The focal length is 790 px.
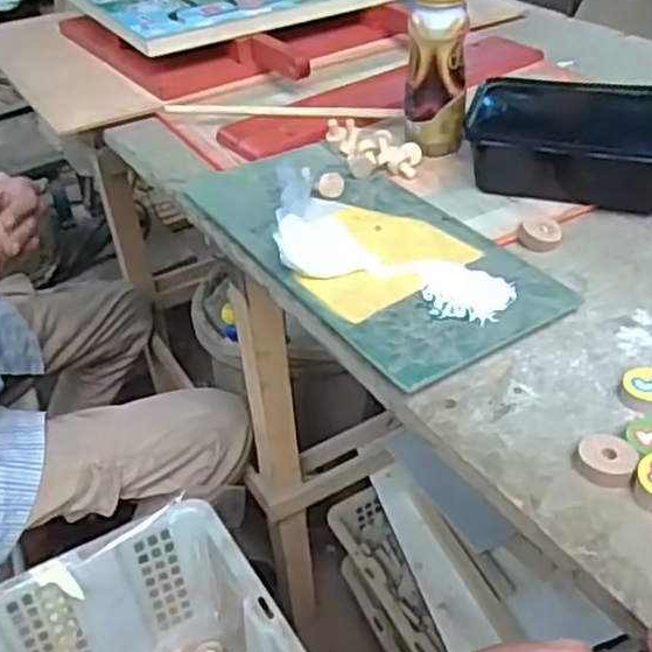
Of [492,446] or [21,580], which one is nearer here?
[492,446]

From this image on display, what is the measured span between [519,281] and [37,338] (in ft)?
2.417

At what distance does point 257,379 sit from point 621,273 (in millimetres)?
446

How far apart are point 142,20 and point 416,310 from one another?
0.521 meters

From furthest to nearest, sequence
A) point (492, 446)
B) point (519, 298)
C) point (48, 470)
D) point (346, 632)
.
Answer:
point (346, 632) → point (48, 470) → point (519, 298) → point (492, 446)

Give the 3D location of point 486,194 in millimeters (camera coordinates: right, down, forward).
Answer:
(130, -107, 631)

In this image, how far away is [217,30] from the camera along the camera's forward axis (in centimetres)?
82.1

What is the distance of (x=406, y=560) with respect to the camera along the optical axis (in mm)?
959

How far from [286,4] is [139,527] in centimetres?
56.9

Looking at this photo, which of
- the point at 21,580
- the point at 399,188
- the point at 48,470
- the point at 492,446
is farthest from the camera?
the point at 48,470

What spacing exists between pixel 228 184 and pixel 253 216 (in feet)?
0.199

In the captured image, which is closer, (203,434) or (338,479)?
(203,434)

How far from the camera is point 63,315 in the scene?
1.118 meters

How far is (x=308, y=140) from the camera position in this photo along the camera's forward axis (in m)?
0.703

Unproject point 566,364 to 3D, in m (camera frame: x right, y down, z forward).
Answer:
(0.147, 0.024, 0.474)

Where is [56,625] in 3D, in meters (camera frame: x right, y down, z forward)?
(-0.262, 0.292, 0.779)

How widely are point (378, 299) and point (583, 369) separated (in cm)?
13.8

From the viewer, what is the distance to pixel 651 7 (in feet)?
7.010

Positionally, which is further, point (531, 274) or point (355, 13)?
point (355, 13)

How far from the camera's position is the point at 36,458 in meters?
0.859

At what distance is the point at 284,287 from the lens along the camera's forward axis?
54.5 centimetres

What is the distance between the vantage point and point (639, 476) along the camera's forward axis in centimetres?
38.6

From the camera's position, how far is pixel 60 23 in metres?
1.011
